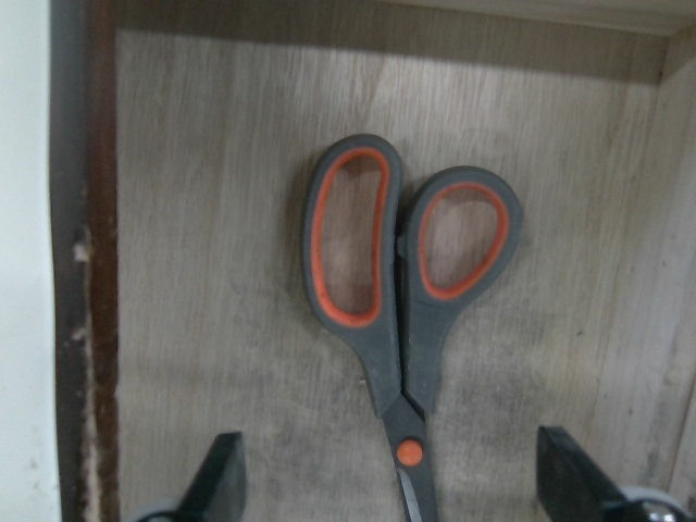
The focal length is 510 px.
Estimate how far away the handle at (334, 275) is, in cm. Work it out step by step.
Physical size ≈ 3.2 cm
Endpoints: (303, 275), (392, 275)
Size in the image = 392 - 303 = 89 px
Distance from the camera = focal length * physical size / size in the image = 510 * 3.2 / 89 = 18.3 cm
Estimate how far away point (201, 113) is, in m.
0.184
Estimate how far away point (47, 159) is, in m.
0.105
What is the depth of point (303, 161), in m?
0.185
